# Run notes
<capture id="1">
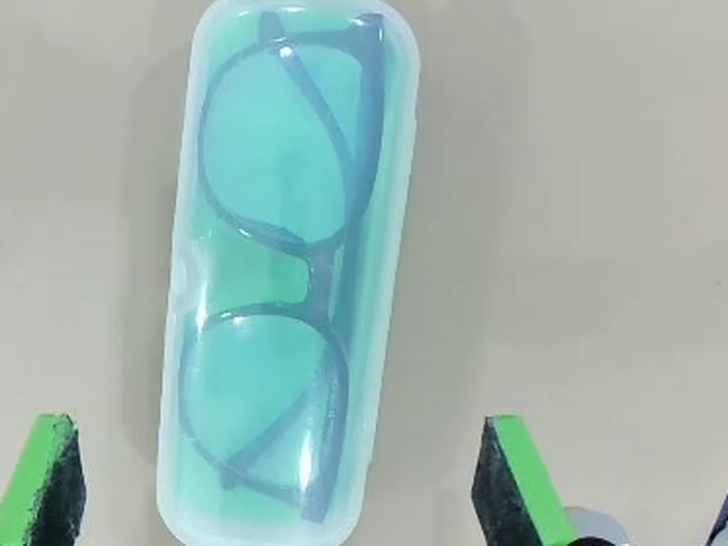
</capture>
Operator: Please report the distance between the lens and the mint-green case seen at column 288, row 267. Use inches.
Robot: around 7.4 inches
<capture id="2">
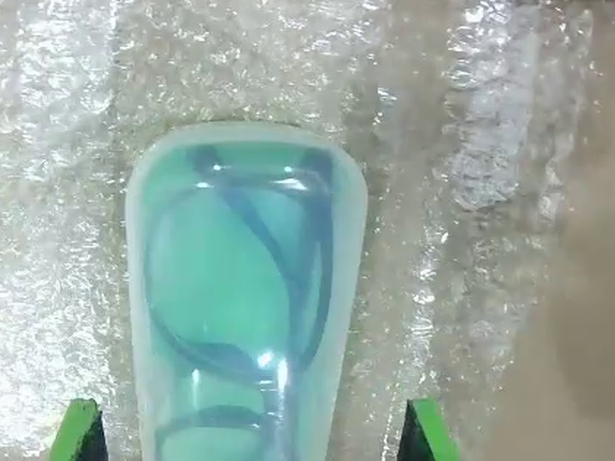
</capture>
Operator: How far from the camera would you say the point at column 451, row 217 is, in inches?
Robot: around 6.5 inches
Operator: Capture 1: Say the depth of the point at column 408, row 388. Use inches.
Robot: around 8.8 inches
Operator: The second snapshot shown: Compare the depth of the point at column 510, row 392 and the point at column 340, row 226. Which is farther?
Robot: the point at column 510, row 392
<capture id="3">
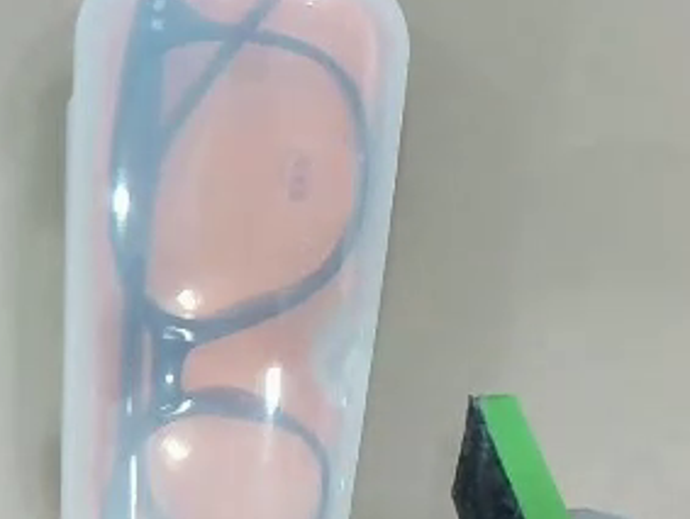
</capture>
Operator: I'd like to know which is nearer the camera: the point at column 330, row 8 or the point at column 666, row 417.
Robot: the point at column 330, row 8
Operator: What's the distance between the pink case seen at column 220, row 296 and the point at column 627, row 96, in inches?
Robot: around 3.9 inches
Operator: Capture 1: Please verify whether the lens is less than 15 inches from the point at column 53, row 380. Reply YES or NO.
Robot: YES
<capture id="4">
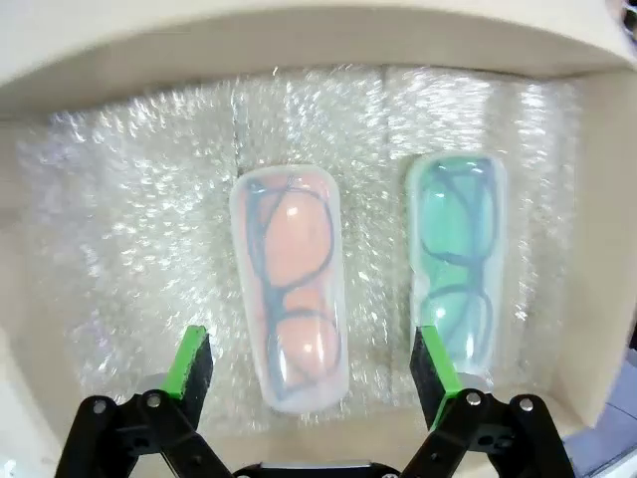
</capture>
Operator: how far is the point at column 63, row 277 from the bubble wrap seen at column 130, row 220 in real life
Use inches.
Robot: around 2.4 inches
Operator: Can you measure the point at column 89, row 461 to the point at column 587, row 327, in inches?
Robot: around 10.9 inches
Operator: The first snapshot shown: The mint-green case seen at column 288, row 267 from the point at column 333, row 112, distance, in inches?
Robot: around 1.7 inches
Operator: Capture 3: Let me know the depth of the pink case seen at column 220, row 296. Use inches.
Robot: around 6.7 inches
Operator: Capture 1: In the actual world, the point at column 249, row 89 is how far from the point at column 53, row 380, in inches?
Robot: around 4.2 inches
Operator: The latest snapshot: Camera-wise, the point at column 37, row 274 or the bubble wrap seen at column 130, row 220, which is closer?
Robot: the point at column 37, row 274
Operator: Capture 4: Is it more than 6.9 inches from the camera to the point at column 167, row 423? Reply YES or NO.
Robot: NO
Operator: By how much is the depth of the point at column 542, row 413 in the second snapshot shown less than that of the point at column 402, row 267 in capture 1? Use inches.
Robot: 2.6 inches
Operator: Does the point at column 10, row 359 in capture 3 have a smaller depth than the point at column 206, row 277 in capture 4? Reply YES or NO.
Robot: YES
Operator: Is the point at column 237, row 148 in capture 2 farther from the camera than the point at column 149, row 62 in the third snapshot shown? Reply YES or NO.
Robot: NO
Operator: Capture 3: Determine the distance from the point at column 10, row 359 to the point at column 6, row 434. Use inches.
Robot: around 0.8 inches
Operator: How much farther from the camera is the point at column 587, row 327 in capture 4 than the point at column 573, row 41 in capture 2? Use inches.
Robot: 2.3 inches
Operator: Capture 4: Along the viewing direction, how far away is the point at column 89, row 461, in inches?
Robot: around 2.4 inches
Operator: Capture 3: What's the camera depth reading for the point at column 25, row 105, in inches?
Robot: around 6.8 inches
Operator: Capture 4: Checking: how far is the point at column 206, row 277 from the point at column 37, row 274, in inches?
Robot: around 4.3 inches
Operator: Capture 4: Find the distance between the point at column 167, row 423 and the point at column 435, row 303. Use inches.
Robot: around 7.1 inches
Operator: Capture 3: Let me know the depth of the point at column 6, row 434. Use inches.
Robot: around 7.6 inches
